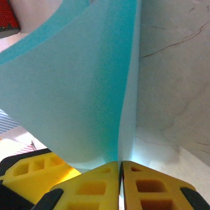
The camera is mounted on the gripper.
To line the hand up with the paper plane seen at (76, 100), how far left or right, and how far up or down (millimeters)?
Left 25 mm; up 31 mm

